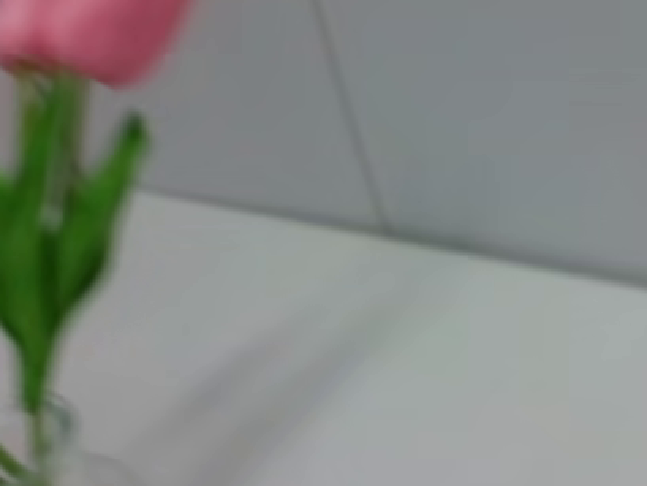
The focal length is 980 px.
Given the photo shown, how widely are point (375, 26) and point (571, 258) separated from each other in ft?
0.578

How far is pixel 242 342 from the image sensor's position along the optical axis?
576 mm

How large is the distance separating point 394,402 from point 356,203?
0.687ft

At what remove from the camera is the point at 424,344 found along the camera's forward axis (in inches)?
21.13

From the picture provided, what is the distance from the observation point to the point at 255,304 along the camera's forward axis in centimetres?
60.3

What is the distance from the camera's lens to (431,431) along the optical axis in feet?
1.603

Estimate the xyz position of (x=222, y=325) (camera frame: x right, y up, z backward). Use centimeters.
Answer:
(-6.1, -5.0, -59.5)

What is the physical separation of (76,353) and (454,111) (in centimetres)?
28.0

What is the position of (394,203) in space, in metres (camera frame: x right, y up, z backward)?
(0.047, 0.026, -0.660)

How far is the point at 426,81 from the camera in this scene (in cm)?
57.9

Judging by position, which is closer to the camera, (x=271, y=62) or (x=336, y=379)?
(x=336, y=379)

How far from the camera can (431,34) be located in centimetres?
55.5

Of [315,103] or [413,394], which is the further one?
[315,103]

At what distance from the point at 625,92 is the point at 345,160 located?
0.220 metres

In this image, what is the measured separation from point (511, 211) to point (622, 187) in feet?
0.254

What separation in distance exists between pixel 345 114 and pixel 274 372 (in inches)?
7.39

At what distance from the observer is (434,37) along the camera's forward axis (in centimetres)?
55.4

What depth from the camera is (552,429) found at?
47.2 centimetres

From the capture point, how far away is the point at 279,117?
0.692 meters

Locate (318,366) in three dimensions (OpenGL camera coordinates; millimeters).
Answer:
(-3, -68, -544)
